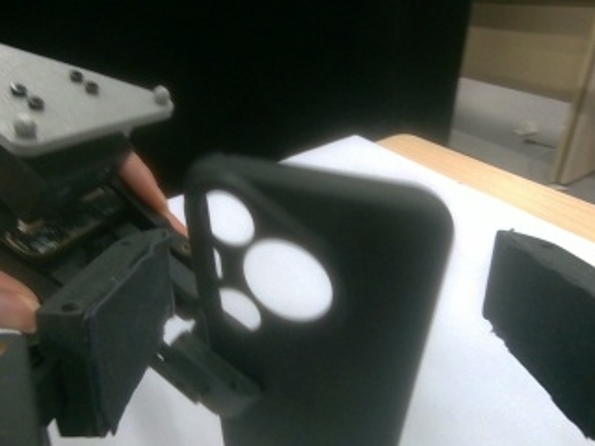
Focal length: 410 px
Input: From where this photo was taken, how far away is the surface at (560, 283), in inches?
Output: Approximately 3.0 in.
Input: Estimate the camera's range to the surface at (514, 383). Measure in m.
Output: Approximately 0.258 m.
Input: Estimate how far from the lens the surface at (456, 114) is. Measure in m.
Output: Approximately 2.253 m.
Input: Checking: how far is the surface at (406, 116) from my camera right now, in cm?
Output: Approximately 154.4 cm.
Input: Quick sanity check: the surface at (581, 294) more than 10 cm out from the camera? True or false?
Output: False.
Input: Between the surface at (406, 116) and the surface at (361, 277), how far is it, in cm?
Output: Approximately 155.1 cm.
